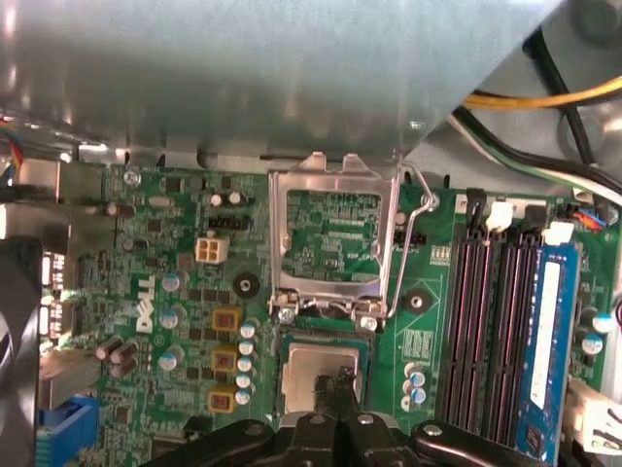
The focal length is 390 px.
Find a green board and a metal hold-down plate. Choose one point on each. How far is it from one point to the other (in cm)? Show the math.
Green board: pixel (148, 406), depth ≈ 17.9 cm
Metal hold-down plate: pixel (360, 299), depth ≈ 16.3 cm
Gap in the image plane ≈ 11.1 cm
Depth gap = 17.9 - 16.3 = 1.6 cm
Straight-line distance = sqrt(gap in the image plane^2 + depth gap^2) = sqrt(11.1^2 + 1.6^2) = 11.2 cm
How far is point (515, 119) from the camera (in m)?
0.17
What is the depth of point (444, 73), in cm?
6.3
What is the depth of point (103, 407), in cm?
18.1
